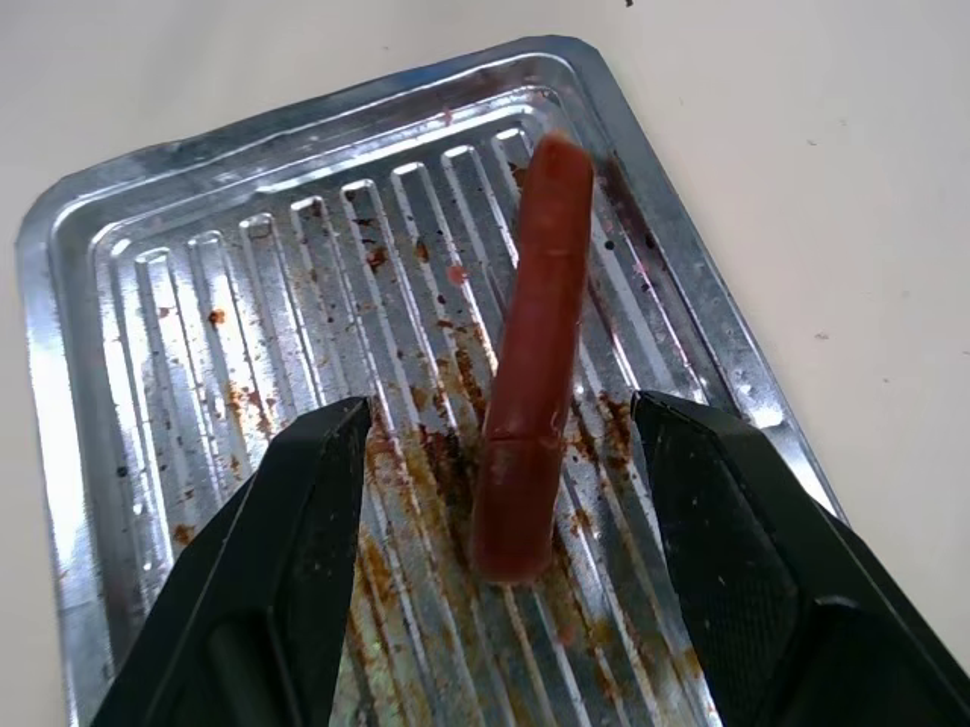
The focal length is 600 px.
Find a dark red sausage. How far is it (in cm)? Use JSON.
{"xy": [531, 364], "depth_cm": 11.5}
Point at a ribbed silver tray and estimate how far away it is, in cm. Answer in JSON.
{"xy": [137, 273], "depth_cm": 14.5}
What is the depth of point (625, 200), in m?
0.135
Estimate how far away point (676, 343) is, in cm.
12.4
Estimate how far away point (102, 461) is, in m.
0.129
